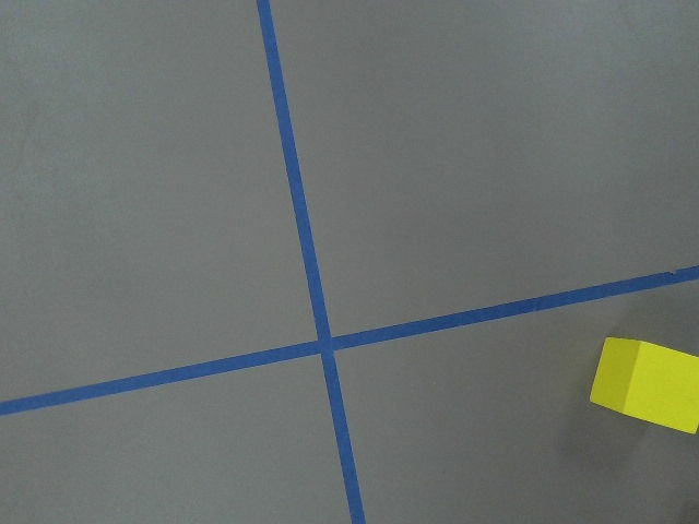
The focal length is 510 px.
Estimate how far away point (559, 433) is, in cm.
37.7
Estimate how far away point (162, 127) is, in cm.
39.9
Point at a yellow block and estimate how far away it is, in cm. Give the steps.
Pixel: (647, 381)
Edge pixels: (641, 418), (662, 346)
Span in the image = sqrt((662 - 641)^2 + (418 - 346)^2) = 75 px
Actual span: about 4.8 cm
Distance from the camera = focal length * actual span / span in the image = 510 * 4.8 / 75 = 32.6 cm
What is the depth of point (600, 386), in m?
0.36
